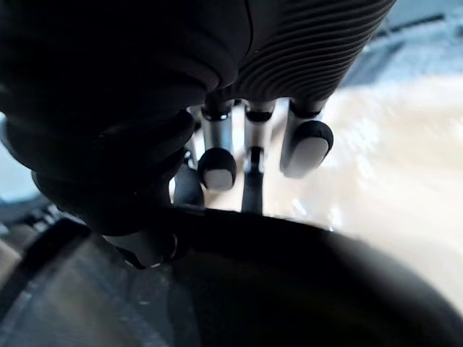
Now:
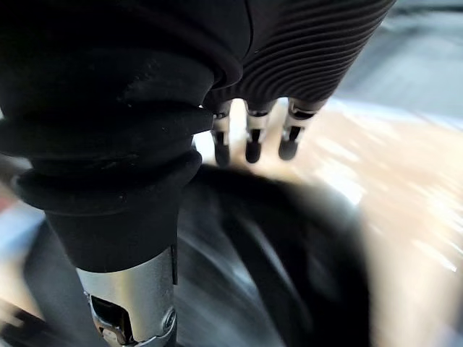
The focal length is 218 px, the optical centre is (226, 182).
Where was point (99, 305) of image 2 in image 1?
on the gripper
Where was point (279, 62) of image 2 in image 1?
on the gripper
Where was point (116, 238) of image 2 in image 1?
on the gripper
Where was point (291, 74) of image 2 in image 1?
on the gripper
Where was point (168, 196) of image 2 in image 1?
on the gripper
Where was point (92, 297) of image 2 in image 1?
on the gripper
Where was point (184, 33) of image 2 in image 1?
on the gripper
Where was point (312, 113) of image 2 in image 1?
on the gripper
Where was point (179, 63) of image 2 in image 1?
on the gripper
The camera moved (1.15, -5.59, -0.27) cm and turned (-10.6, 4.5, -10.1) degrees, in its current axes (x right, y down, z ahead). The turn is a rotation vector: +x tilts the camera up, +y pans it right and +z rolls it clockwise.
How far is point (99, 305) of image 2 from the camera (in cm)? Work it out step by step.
Same point in image 1: it moves with the camera, so can't triangulate
Depth by eye ≈ 7.3 cm
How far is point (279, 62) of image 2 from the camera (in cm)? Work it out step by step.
Same point in image 1: it moves with the camera, so can't triangulate
Depth by eye ≈ 7.0 cm
